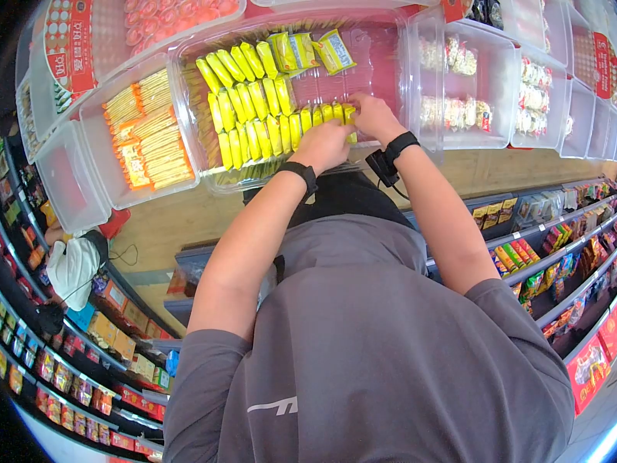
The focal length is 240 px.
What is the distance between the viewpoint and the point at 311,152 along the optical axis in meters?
0.401

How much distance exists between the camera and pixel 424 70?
40.3 centimetres

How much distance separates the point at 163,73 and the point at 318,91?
0.383 m

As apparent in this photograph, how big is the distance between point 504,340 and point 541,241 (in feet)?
7.802

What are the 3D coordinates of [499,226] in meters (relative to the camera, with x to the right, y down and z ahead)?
(1.729, -0.027, 1.653)

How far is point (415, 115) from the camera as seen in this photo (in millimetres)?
423

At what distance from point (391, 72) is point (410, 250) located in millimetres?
429

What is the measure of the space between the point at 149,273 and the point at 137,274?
20.7 centimetres

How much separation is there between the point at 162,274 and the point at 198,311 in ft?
6.380

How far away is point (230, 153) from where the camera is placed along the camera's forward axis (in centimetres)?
50.8

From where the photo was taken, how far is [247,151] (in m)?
0.518

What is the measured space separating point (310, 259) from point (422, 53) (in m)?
0.499

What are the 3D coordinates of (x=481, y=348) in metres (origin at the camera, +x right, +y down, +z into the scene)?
(0.160, 0.114, 0.161)

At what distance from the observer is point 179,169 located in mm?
466

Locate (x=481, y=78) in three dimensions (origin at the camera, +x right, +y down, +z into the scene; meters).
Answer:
(0.502, -0.454, 0.453)

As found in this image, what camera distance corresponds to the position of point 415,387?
155 millimetres

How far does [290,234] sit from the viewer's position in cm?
42.6

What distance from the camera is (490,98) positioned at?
0.477 m
